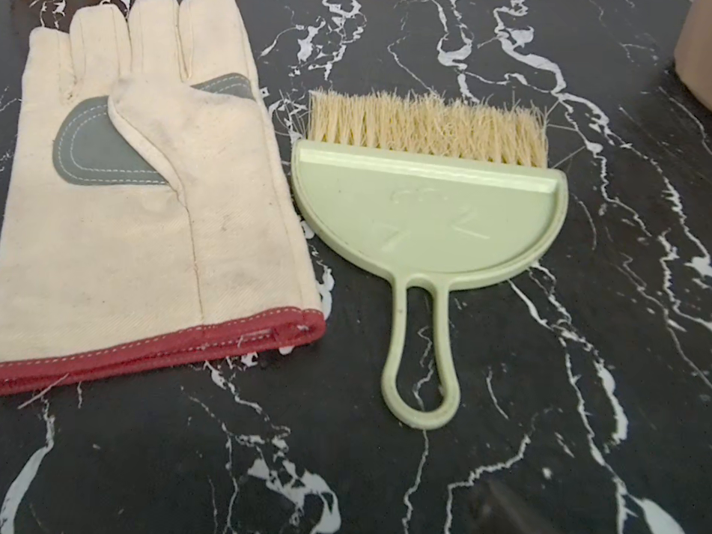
Q: I'd like to know the distance between the spot at (159, 4) and the spot at (546, 341). Give it in inches. A rough figure will do. Spell it out.
A: eleven inches
Q: Looking at this photo, is the spot at (159, 4) farther from the camera than the spot at (546, 341)? Yes or no?
A: yes
Q: quick q: the spot at (392, 196) under 14 inches from the cam? Yes or no?
A: yes
Q: I'm wondering how far the spot at (337, 517) is from the spot at (392, 196). Give it in inches. A rough figure will do. Spell it out.
A: five inches
Q: Is the spot at (71, 490) in front of the spot at (429, 83), as seen from the camera? Yes or no?
A: yes
Q: Determine whether the spot at (581, 439) or the spot at (337, 517) is closer to the camera.
A: the spot at (337, 517)
Q: distance from the spot at (581, 439) to the spot at (71, 490)? Give it in inches. A rough figure will do. Spell it out.
A: seven inches
